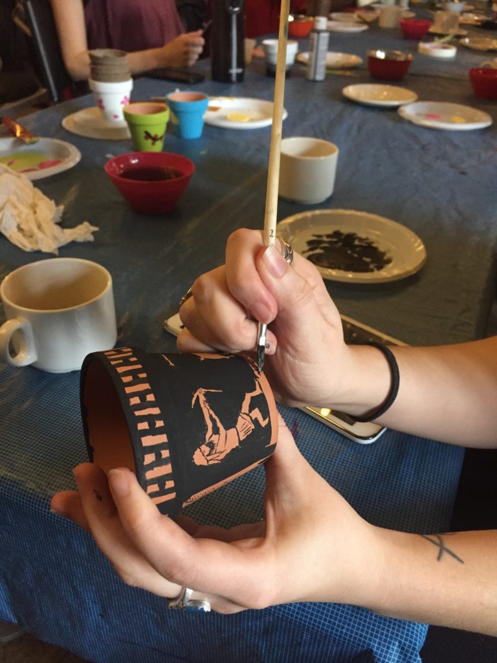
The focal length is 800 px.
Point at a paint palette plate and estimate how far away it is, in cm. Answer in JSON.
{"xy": [354, 245], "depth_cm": 76.7}
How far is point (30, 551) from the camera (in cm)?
56.4
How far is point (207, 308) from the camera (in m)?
0.54
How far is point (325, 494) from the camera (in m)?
0.48
